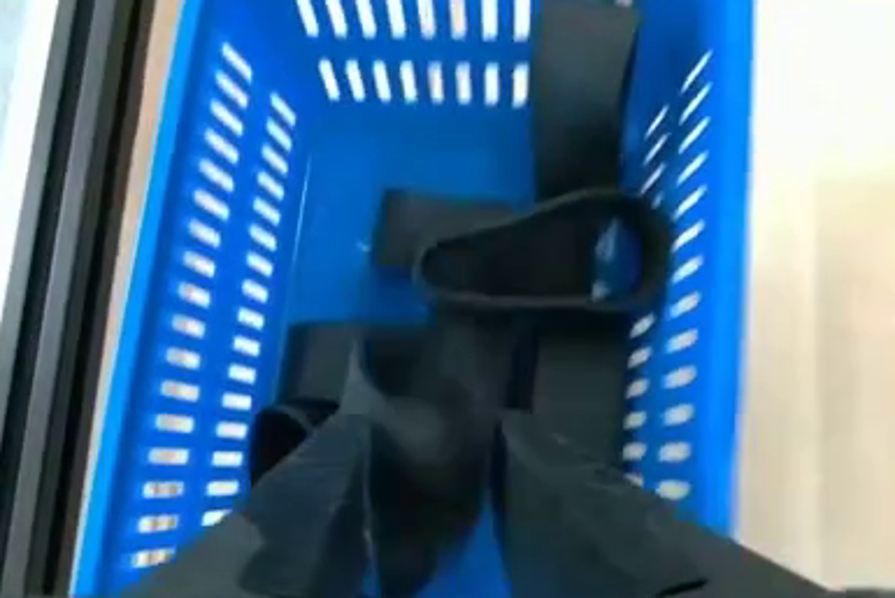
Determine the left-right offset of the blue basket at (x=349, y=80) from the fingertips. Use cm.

1.5cm to the left

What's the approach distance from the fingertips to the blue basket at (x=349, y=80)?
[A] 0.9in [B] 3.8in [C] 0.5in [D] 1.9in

B

